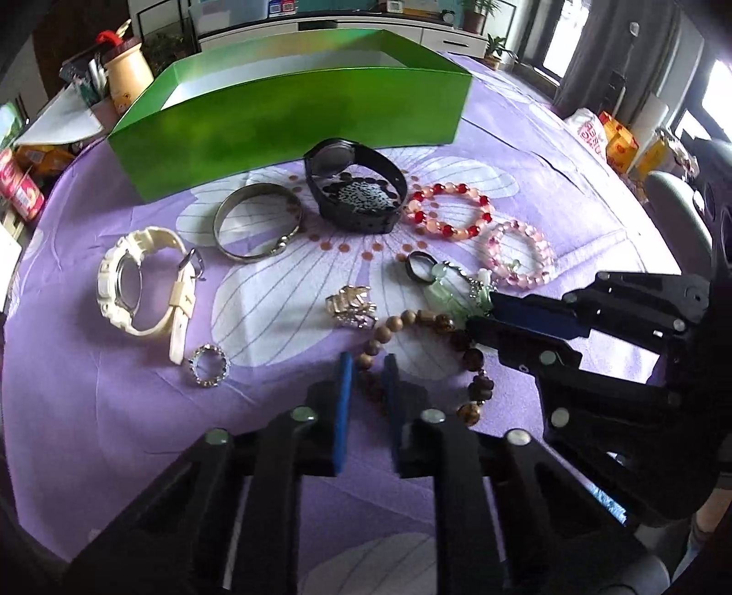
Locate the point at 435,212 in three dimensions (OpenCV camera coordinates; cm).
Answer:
(4.7, -5.3, 18.1)

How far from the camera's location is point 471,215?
183 millimetres

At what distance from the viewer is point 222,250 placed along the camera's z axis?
147mm

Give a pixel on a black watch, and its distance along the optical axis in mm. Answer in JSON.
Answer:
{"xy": [357, 192], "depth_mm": 184}

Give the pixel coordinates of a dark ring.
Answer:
(419, 265)

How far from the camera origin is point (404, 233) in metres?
0.171

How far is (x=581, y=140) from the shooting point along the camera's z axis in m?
0.305

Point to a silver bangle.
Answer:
(256,224)

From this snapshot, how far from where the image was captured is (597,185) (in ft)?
0.787

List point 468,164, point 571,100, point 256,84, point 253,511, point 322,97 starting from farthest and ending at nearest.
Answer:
point 571,100 > point 468,164 > point 322,97 > point 256,84 > point 253,511

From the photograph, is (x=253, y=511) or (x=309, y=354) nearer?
(x=253, y=511)

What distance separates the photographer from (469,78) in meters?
0.161

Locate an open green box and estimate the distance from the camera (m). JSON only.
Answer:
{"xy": [293, 119], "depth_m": 0.163}

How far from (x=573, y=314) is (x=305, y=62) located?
384 millimetres

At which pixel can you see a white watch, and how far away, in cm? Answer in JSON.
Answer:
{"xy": [137, 284], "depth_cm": 12.8}

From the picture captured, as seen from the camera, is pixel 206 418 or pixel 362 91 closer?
pixel 206 418

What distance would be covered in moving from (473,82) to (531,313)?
429mm

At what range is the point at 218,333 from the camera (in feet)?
0.429

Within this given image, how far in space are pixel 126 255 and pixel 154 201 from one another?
0.276 ft

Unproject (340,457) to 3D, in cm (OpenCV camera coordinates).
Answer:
(-0.7, 4.6, 6.6)

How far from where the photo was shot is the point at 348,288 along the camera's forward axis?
0.132m

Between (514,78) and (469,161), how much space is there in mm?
2765

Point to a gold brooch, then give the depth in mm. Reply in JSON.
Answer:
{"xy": [352, 306], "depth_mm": 131}
